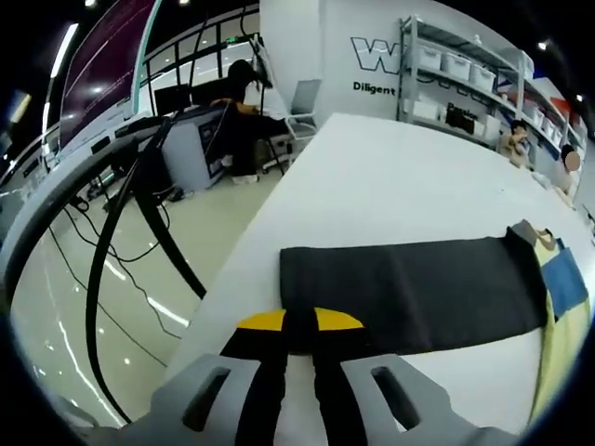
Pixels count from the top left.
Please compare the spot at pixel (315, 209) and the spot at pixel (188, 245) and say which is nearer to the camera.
spot at pixel (315, 209)
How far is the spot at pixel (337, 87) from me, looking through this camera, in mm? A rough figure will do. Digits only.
1972
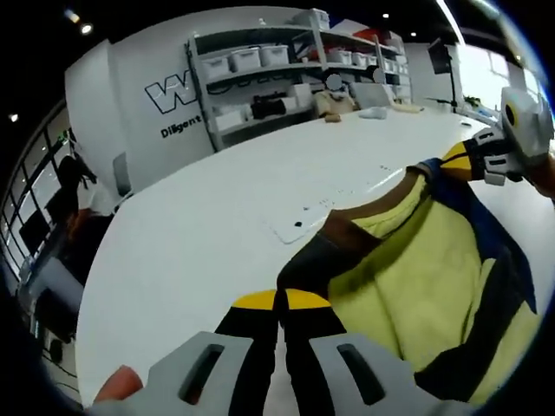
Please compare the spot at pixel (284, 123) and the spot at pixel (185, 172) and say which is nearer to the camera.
spot at pixel (185, 172)
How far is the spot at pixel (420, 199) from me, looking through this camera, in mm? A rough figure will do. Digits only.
145
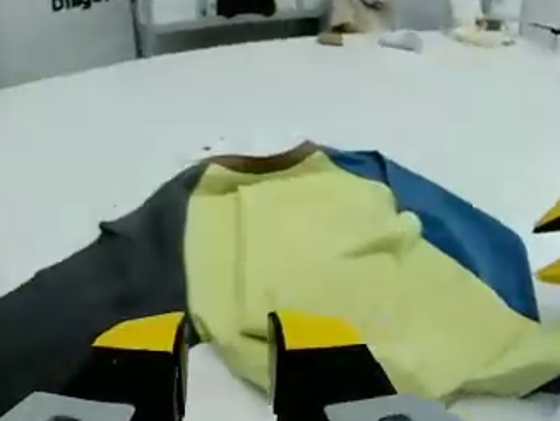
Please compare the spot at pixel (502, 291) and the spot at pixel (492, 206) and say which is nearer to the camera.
spot at pixel (502, 291)
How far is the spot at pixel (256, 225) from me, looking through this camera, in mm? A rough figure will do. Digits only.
355
